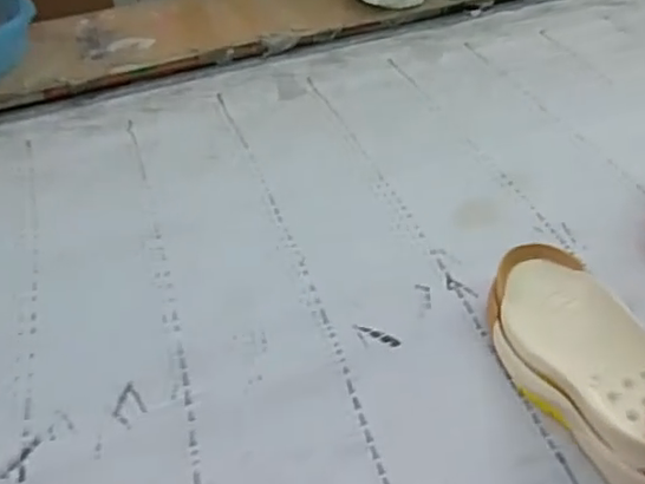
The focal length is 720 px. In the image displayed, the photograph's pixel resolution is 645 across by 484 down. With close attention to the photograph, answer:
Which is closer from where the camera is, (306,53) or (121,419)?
(121,419)

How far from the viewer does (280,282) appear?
2.286 feet

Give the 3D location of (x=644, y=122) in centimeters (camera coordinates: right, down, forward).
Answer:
(40.4, -15.0, 85.9)

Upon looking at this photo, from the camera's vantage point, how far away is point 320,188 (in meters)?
0.81

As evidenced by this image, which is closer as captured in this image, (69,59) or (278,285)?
(278,285)

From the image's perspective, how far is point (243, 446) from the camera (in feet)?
1.86

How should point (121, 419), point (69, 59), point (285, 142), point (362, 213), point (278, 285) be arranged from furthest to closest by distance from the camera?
point (69, 59)
point (285, 142)
point (362, 213)
point (278, 285)
point (121, 419)

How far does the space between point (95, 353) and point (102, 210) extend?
210 mm

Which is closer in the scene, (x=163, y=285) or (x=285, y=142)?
(x=163, y=285)

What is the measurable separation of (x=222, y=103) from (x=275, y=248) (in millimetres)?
328

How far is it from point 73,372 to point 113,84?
1.734ft

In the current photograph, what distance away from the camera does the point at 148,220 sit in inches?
31.49

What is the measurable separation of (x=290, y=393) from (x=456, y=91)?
1.751 ft

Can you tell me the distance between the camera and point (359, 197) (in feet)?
2.58

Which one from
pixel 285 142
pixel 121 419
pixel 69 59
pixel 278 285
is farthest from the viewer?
pixel 69 59

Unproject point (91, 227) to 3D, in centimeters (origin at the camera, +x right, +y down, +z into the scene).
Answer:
(-24.8, -1.8, 80.0)

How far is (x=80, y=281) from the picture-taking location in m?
0.74

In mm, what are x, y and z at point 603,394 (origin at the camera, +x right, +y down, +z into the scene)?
(201, 109, 510)

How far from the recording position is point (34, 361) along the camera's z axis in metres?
0.67

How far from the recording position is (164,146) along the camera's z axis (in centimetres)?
90.6

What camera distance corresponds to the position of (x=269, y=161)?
860mm

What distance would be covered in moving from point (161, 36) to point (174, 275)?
0.56 m

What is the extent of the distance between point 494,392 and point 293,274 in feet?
0.74
